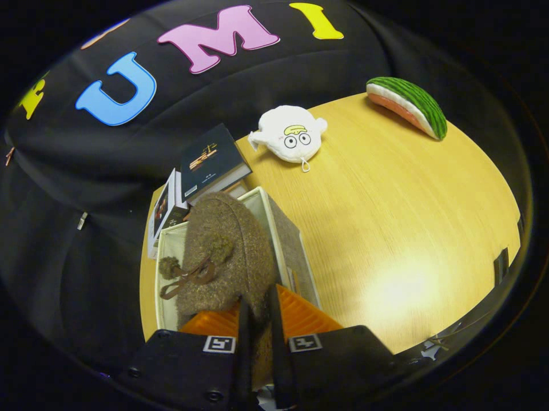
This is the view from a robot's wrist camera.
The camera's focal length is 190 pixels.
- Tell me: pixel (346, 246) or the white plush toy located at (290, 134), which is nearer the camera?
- Pixel (346, 246).
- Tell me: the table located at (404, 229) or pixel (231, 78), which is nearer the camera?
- The table located at (404, 229).
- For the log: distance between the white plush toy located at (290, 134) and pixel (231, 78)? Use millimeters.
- 407 mm.
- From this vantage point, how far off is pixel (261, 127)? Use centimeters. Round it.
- 45 cm.
